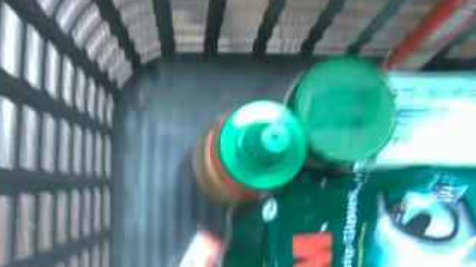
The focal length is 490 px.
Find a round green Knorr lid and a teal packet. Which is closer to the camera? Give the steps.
Round green Knorr lid: pixel (263, 141), depth ≈ 25.3 cm
Teal packet: pixel (356, 254), depth ≈ 34.9 cm
Depths: 25.3 < 34.9
Answer: round green Knorr lid
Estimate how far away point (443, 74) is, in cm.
37.2
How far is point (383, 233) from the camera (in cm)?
35.6
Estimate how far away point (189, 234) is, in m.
0.358
